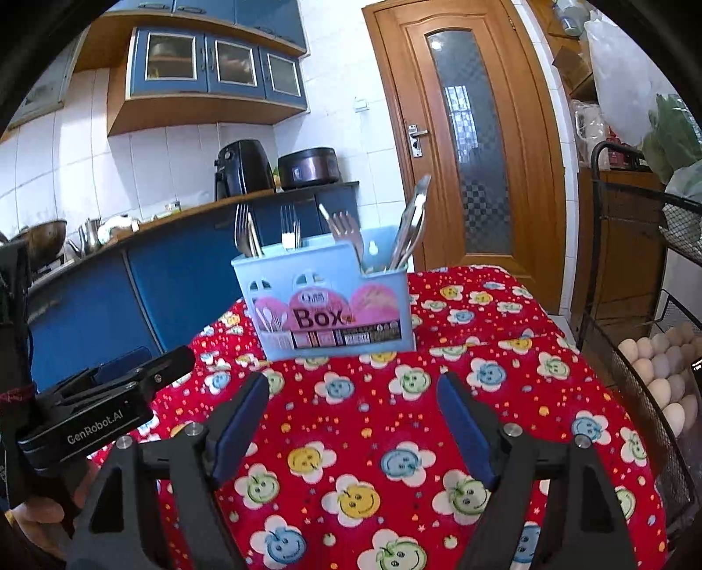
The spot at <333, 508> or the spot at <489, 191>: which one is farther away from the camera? The spot at <489, 191>
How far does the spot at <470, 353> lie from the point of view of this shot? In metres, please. 0.250 meters
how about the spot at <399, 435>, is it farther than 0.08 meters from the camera Yes
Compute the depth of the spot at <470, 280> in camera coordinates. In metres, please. 0.437 meters
